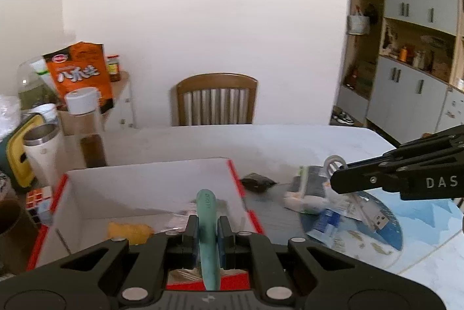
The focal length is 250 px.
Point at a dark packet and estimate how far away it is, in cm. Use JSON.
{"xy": [257, 180], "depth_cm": 48.3}
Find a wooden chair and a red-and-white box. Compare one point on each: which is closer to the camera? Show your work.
Wooden chair: pixel (215, 103), depth ≈ 132.3 cm
Red-and-white box: pixel (144, 187), depth ≈ 40.3 cm
Comparison: 40.3 < 132.3
Answer: red-and-white box
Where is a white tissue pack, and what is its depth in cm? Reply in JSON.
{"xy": [307, 192], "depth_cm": 43.8}
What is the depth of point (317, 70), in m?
1.338
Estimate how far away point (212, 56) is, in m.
1.222
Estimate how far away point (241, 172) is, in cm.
56.1
